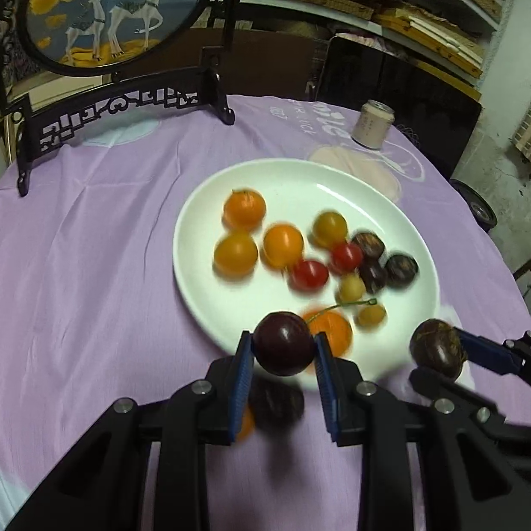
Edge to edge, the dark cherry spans 2.6 centimetres.
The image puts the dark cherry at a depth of 10.6 centimetres.
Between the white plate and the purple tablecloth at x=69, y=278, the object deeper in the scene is the white plate.
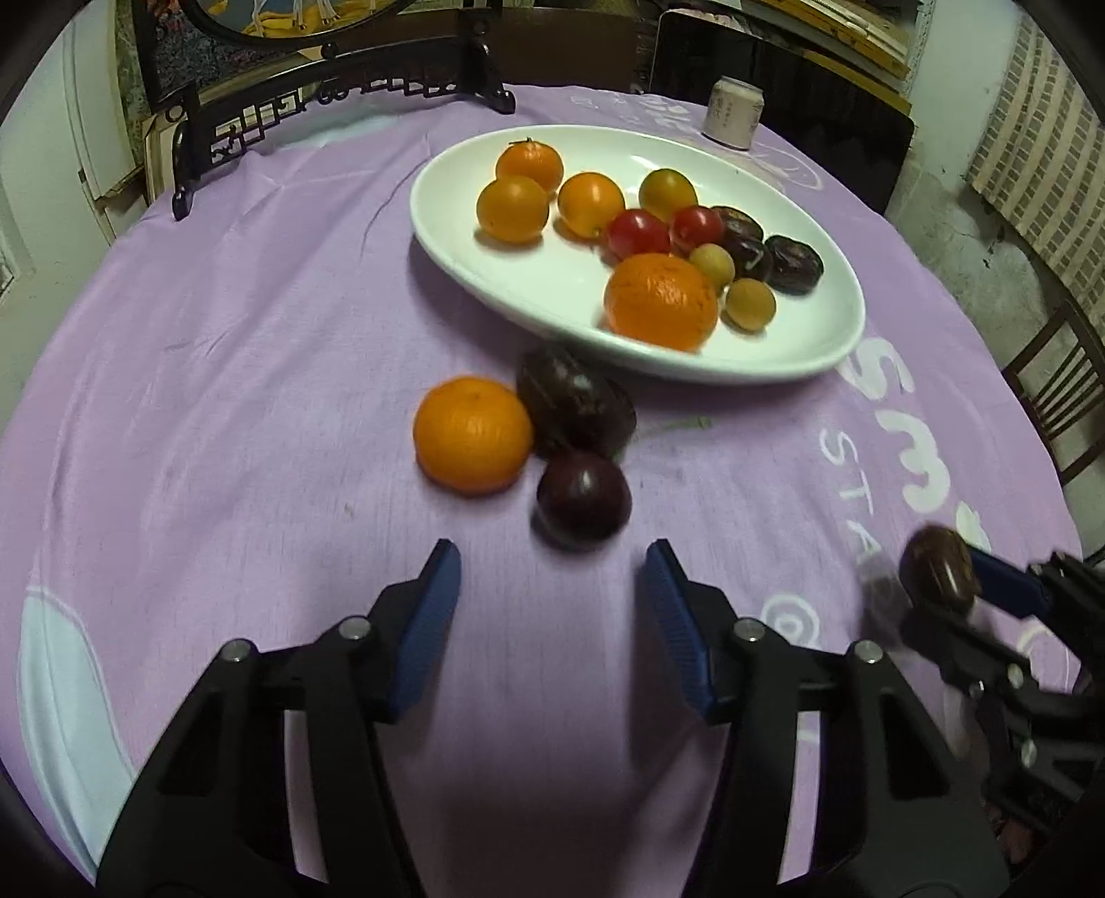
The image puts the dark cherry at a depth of 11.6 centimetres.
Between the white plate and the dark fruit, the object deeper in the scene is the white plate.
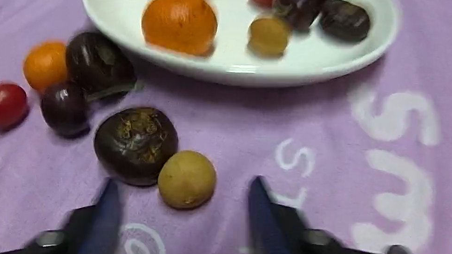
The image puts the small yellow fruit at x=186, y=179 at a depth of 11.7 centimetres.
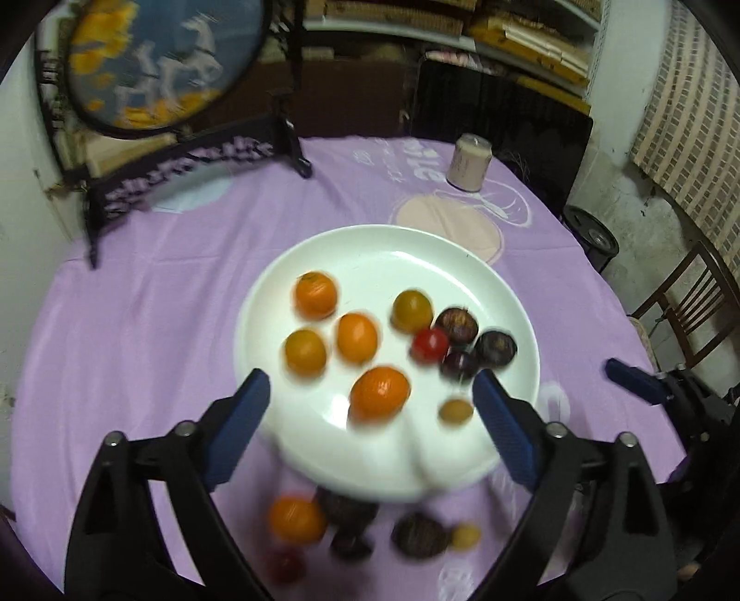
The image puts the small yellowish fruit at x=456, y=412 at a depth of 19.0 centimetres.
